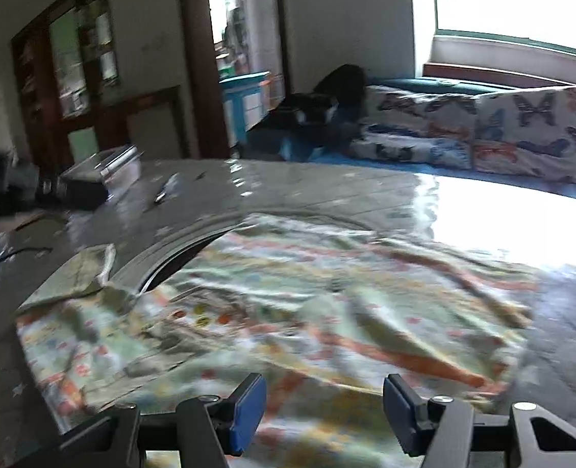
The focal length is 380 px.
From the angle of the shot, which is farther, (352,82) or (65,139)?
(65,139)

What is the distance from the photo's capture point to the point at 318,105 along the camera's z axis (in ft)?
5.30

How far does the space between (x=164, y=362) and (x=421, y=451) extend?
22.1 cm

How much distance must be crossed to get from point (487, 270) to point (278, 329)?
0.662ft

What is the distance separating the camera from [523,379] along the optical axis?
20.6cm

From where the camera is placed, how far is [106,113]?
2554 mm

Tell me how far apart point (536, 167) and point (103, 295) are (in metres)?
1.76

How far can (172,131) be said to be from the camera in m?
2.85

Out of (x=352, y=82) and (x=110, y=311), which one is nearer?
(x=110, y=311)

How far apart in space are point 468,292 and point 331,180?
1.073 ft

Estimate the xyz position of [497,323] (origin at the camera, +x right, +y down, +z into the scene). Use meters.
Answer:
(0.160, 0.064, 0.251)

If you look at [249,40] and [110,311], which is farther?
[249,40]

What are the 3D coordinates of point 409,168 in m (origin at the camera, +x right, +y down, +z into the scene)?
(0.522, -0.295, 1.577)

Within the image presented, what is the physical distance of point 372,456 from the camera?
0.550ft

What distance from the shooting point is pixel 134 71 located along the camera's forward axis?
2.79 m

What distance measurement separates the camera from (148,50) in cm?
264.8

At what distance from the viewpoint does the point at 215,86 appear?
275.4cm

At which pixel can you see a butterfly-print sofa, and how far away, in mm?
[476,130], 1620 mm
